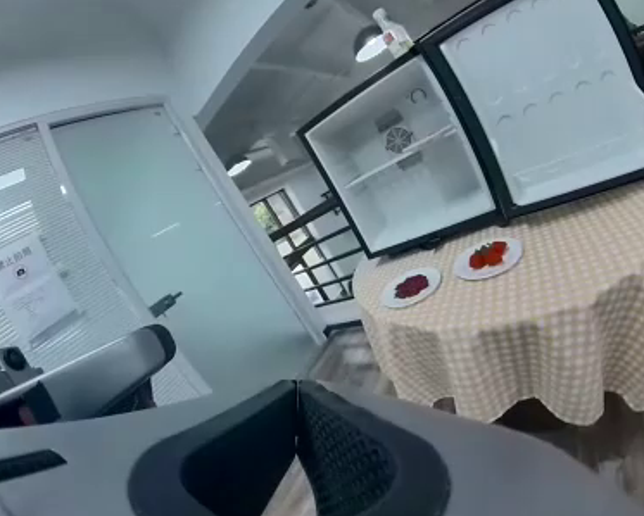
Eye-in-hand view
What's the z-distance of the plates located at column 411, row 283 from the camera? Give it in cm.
63.1
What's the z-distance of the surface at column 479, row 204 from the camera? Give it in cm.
66.7
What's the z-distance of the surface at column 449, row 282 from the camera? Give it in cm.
55.9
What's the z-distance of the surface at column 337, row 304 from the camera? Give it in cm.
227.0
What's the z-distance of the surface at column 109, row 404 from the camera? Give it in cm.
8.9
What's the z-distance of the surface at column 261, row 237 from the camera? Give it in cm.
205.4
